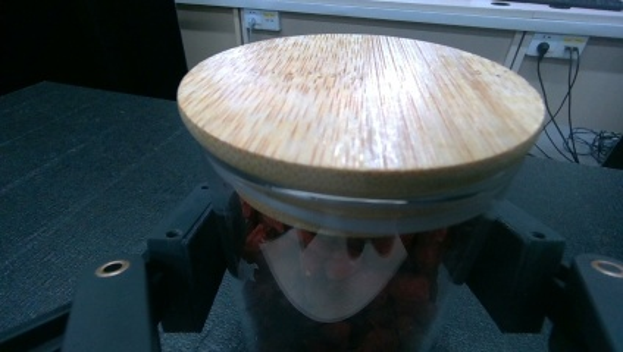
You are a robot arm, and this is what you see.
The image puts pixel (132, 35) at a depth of 1.12 m.
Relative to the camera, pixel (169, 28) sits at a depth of 1.23 m.
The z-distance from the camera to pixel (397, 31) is 1.31 m.
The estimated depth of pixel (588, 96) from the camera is 1.24 m.
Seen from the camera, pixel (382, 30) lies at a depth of 1.32 m.
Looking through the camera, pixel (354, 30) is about 1.36 m away.
